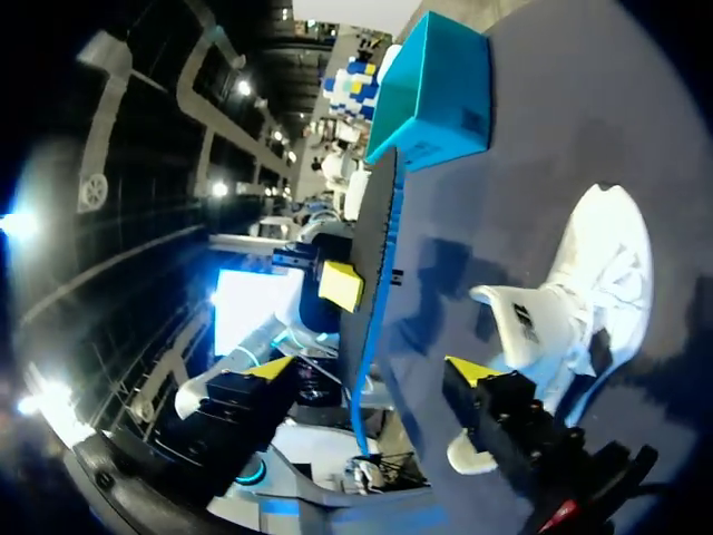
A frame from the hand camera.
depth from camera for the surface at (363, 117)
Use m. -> 3.856 meters
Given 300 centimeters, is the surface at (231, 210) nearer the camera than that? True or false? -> false
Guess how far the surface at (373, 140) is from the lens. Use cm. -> 57.6 centimeters
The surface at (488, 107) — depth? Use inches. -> 11.6 inches
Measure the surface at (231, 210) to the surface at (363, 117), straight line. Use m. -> 4.741 meters
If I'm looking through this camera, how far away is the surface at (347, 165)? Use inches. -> 133.6 inches
